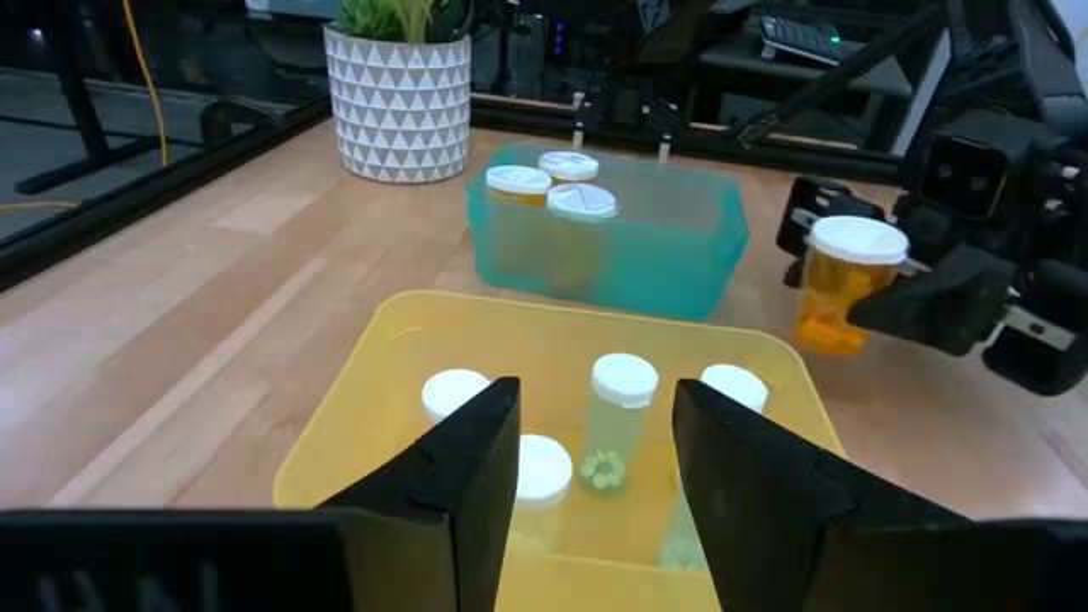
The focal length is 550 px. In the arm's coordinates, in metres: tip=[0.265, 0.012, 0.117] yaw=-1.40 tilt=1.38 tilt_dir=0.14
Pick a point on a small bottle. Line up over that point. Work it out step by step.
Small bottle: at (624, 374)
Going straight down, the gripper lands: below the image
Error right in the image ~ 0.029 m
Error up in the image ~ 0.097 m
Image right, in the arm's axes = (cos(yaw), sin(yaw)) = (cos(-1.40), sin(-1.40)) = (0.170, -0.985)
Image up, in the arm's axes = (-sin(yaw), cos(yaw)) = (0.985, 0.170)
Move = error right * image right + error up * image up = 0.029 * (0.170, -0.985) + 0.097 * (0.985, 0.170) = (0.100, -0.012) m
Goal = tip + move = (0.265, 0.012) + (0.100, -0.012) = (0.365, 0.000) m
Length of the move = sqrt(0.100**2 + (-0.012)**2) = 0.101 m
Lined up already (within 0.02 m)? 0.101 >= 0.02, so no
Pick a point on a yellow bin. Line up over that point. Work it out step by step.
Yellow bin: at (436, 330)
Going straight down, the gripper lands: below the image
Error right in the image ~ -0.055 m
Error up in the image ~ 0.136 m
Image right, in the arm's axes = (cos(yaw), sin(yaw)) = (cos(-1.40), sin(-1.40)) = (0.170, -0.985)
Image up, in the arm's axes = (-sin(yaw), cos(yaw)) = (0.985, 0.170)
Move = error right * image right + error up * image up = -0.055 * (0.170, -0.985) + 0.136 * (0.985, 0.170) = (0.125, 0.077) m
Goal = tip + move = (0.265, 0.012) + (0.125, 0.077) = (0.390, 0.089) m
Length of the move = sqrt(0.125**2 + 0.077**2) = 0.147 m
Lined up already (within 0.02 m)? 0.147 >= 0.02, so no
